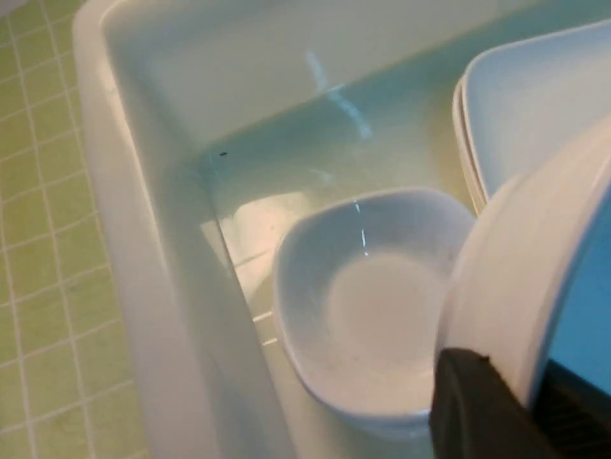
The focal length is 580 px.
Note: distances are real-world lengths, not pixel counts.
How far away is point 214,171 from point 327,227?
0.530 ft

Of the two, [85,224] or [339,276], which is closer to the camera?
[339,276]

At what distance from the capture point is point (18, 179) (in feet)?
1.646

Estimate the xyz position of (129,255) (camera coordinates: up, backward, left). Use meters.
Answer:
(-0.013, -0.286, 0.088)

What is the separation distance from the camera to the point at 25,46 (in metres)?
0.582

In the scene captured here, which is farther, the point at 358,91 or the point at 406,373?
the point at 358,91

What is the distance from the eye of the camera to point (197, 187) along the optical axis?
42.8 centimetres

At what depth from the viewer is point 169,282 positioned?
278mm

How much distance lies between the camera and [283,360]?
1.267 ft

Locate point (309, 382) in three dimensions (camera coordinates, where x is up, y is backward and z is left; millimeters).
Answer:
(-77, -291, -2)

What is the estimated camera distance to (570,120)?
1.311ft

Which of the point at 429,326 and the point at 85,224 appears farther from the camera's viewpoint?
the point at 85,224

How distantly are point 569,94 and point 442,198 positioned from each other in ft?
0.484

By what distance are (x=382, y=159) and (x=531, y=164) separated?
0.107 meters

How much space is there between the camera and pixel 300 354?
303 mm

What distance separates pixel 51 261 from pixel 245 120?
0.636 ft

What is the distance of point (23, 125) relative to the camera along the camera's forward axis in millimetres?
531

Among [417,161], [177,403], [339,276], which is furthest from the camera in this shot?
[417,161]

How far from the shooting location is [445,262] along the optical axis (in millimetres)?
333

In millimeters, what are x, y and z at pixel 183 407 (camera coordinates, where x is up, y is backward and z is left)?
(-78, -251, 54)

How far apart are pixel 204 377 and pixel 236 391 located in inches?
1.80

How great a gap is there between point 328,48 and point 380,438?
0.929 ft

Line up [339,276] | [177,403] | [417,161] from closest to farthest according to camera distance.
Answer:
[177,403] < [339,276] < [417,161]
